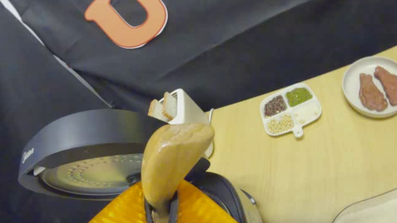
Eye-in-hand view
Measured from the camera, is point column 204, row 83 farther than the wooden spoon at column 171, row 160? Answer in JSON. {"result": true}
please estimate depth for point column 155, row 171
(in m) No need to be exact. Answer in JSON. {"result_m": 0.10}
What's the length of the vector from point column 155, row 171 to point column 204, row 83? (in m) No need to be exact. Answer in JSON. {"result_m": 0.68}
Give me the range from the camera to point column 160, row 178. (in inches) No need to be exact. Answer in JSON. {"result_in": 4}
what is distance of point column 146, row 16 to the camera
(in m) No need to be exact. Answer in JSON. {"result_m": 0.61}
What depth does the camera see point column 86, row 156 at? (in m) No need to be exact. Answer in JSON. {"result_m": 0.13}
